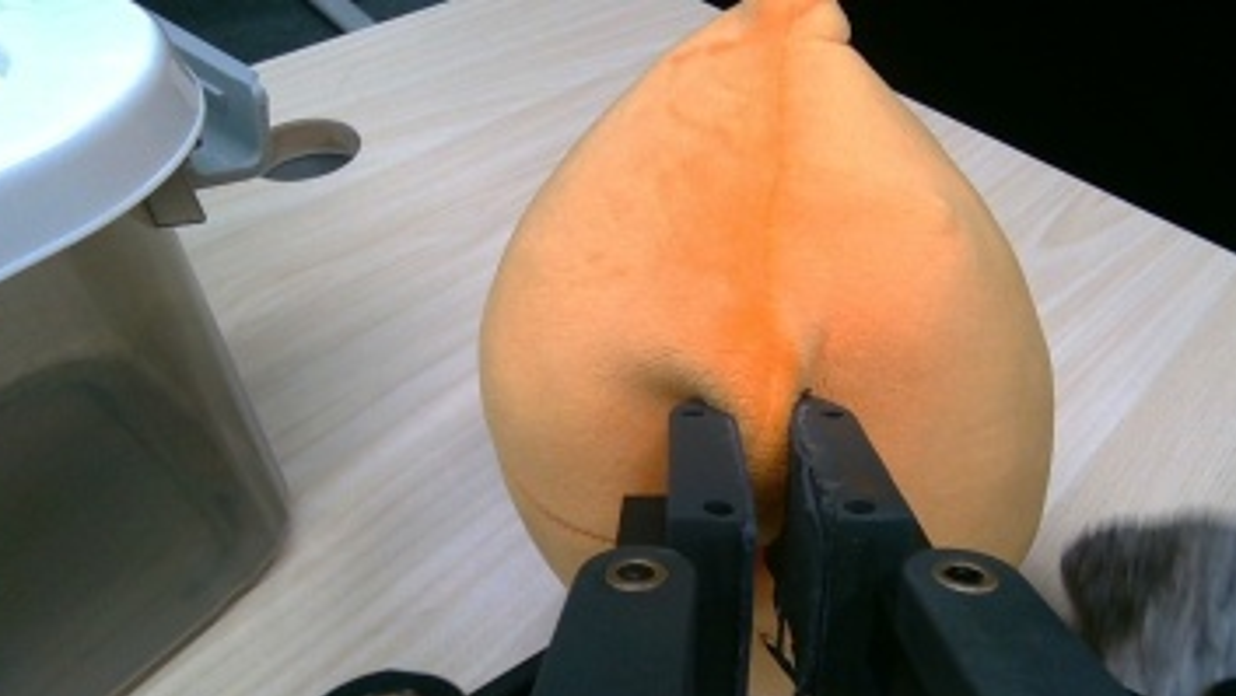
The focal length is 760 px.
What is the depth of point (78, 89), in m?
0.109
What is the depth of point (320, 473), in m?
0.229
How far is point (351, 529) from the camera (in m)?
0.217
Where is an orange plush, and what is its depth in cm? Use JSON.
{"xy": [758, 257], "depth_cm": 10.6}
